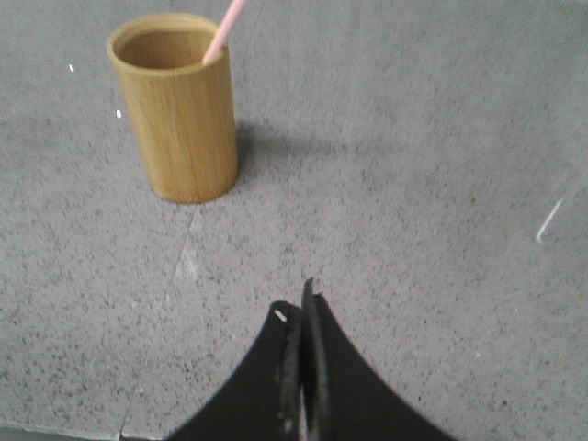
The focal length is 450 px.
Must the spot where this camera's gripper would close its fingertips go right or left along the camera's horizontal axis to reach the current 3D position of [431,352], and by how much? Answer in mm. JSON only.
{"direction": "right", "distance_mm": 91}

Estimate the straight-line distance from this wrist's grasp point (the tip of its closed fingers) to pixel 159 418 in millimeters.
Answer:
205

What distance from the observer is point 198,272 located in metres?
0.345

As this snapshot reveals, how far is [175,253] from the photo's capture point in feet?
1.167

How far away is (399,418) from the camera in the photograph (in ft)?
0.214

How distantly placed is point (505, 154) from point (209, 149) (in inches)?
11.04

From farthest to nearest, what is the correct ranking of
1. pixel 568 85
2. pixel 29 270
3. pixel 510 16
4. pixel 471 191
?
pixel 510 16 → pixel 568 85 → pixel 471 191 → pixel 29 270

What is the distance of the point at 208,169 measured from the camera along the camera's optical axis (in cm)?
36.2

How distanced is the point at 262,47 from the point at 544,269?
15.43 inches

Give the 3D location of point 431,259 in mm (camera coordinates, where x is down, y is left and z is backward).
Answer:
(39, -110, -355)

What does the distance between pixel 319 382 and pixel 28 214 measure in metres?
0.376

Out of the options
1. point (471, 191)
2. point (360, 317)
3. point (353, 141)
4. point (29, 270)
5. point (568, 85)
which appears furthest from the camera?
point (568, 85)

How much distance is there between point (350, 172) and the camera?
1.362 feet

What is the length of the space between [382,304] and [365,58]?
1.074 feet

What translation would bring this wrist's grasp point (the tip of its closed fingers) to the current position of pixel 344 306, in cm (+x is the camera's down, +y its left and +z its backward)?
(3.8, -3.6, -21.1)

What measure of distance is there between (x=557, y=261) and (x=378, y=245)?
13.8 centimetres

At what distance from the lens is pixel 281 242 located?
364 mm

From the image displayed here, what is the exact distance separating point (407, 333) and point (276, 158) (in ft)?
0.653

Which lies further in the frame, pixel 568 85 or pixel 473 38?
pixel 473 38

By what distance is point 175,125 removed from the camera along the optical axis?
32.2 centimetres

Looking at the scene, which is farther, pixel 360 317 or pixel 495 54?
pixel 495 54

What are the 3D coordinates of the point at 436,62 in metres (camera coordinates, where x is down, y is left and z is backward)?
(-0.173, -0.172, -0.537)

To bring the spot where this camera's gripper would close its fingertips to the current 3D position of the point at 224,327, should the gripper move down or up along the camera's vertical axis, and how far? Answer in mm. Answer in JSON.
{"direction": "down", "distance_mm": 50}

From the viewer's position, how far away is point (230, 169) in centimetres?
38.3

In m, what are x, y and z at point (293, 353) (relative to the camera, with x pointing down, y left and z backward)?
(0.028, 0.000, -0.087)

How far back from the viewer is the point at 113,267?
34.7 centimetres

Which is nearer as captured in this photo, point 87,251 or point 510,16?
point 87,251
